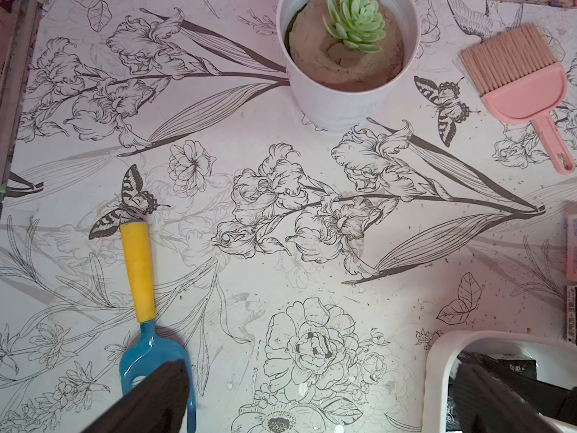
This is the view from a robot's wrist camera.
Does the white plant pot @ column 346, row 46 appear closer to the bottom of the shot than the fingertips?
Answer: no
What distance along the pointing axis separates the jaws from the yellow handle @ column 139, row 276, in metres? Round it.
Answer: 0.19 metres
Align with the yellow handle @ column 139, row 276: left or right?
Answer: left
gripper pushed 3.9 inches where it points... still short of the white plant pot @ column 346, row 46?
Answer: yes
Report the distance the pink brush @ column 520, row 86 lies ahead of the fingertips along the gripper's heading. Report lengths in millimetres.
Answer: 353 millimetres
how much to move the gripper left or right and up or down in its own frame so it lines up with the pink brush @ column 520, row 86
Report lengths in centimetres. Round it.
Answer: 26 centimetres right, 6 centimetres up
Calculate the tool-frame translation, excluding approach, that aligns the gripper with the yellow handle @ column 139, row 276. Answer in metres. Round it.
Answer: 0.20 metres left, 0.10 metres down
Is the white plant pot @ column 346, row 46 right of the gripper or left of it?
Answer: right
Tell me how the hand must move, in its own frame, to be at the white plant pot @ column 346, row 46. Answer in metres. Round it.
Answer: 0.02 metres right, 0.10 metres up, 0.24 metres forward
